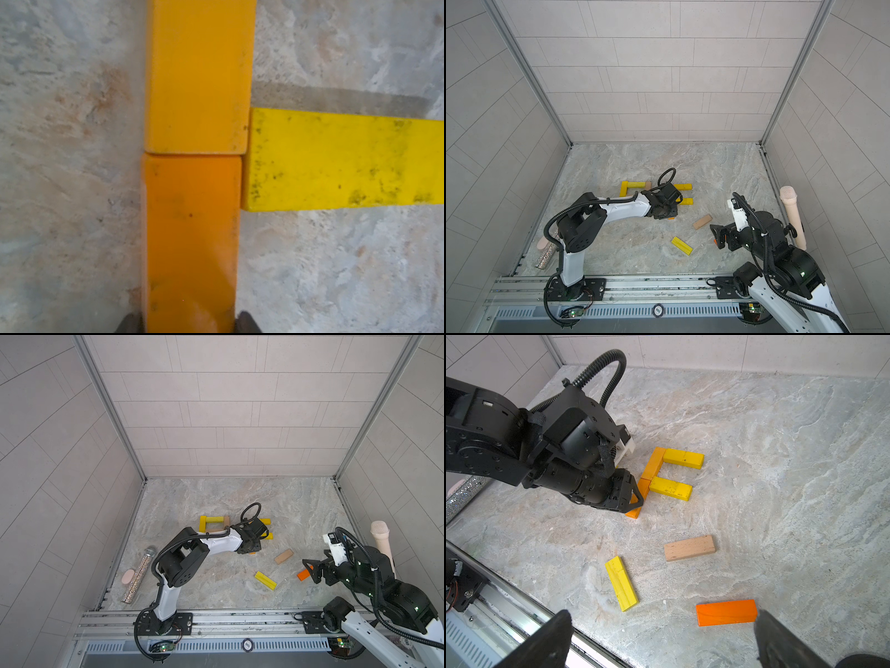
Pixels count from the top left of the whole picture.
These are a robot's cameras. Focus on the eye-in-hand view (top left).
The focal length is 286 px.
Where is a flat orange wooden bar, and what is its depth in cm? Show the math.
Pixel: (192, 246)
Opposite edges: (143, 278), (236, 280)
Size in the image = √((236 − 143)² + (280 − 278)²) = 93 px
Real size ≈ 2.7 cm
Depth = focal length × real size ÷ size in the image = 286 × 2.7 ÷ 93 = 8.3 cm
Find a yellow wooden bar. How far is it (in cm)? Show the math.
Pixel: (352, 165)
Opposite edges: (349, 207), (355, 115)
Size in the image = √((355 − 349)² + (207 − 115)²) = 92 px
Real size ≈ 2.8 cm
Depth = focal length × real size ÷ size in the image = 286 × 2.8 ÷ 92 = 8.7 cm
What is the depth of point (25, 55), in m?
0.076
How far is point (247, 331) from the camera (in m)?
0.082
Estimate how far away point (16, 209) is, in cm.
8.0
